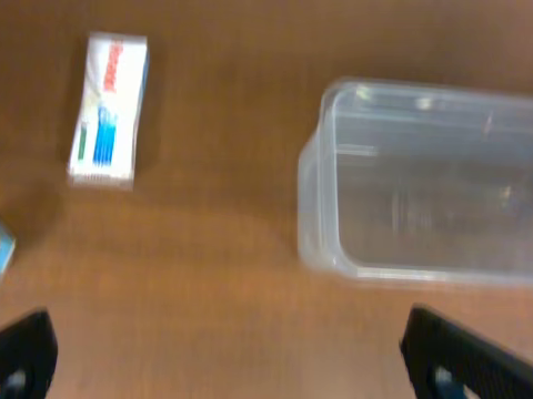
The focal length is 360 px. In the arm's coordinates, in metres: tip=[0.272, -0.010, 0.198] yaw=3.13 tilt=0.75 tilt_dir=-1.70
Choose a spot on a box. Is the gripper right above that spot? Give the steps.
Box: at (108, 106)
Spot straight below the gripper: (204, 312)
Offset right in the image ~ -0.085 m
Offset up in the image ~ 0.161 m
Image right, in the arm's axes = (cos(yaw), sin(yaw)) = (cos(3.13), sin(3.13)) = (-1.000, 0.012)
Image up, in the arm's axes = (-sin(yaw), cos(yaw)) = (-0.012, -1.000)
Move = offset right * image right + offset up * image up = -0.085 * (-1.000, 0.012) + 0.161 * (-0.012, -1.000) = (0.083, -0.162) m
Goal = tip + move = (0.272, -0.010) + (0.083, -0.162) = (0.355, -0.172) m
Distance to move = sqrt(0.083**2 + (-0.162)**2) = 0.182 m
Lined up (within 0.02 m)? 0.182 >= 0.02, so no
